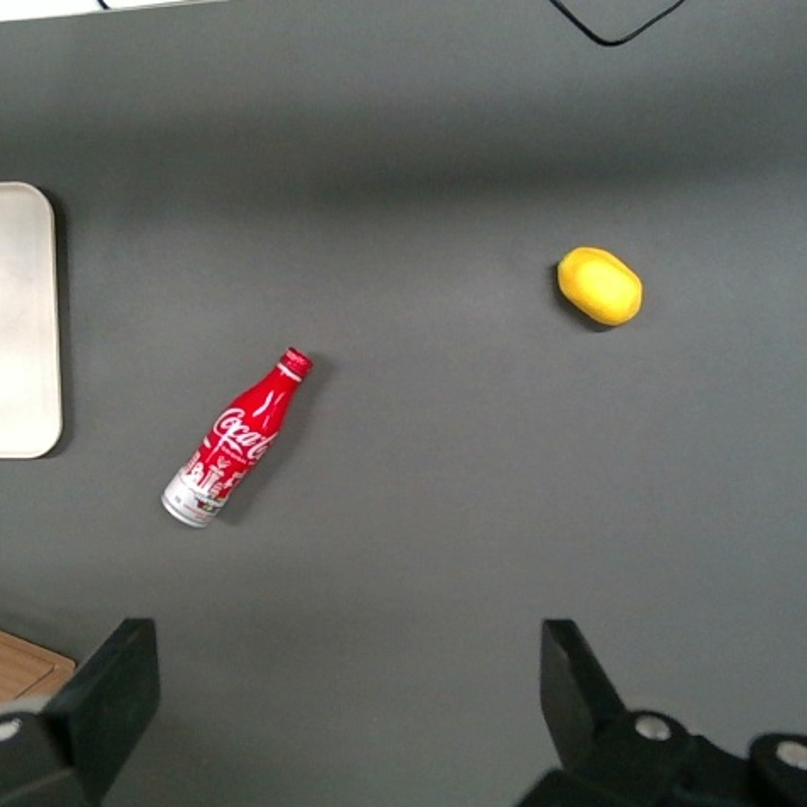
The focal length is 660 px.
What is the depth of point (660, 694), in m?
0.638
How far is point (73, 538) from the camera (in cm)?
65.2
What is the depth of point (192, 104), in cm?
61.6
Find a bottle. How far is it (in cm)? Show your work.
Pixel: (244, 431)
Edges: (178, 519), (301, 355)
Size in pixels = √((301 − 178)² + (519 − 355)²) = 205 px
Actual size ≈ 19.4 cm
Distance from the camera = focal length × actual size / size in pixels = 660 × 19.4 / 205 = 62.5 cm
